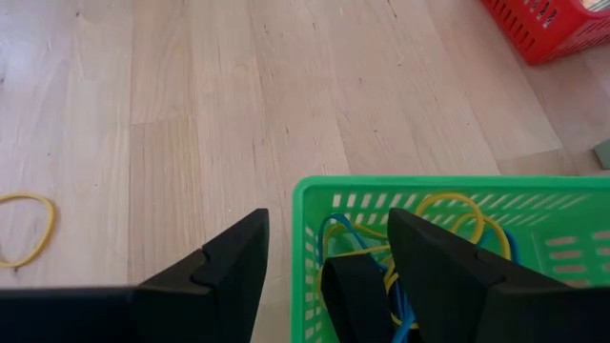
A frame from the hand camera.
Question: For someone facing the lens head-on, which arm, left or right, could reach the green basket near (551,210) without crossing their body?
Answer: left

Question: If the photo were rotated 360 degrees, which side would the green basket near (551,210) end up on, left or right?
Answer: right

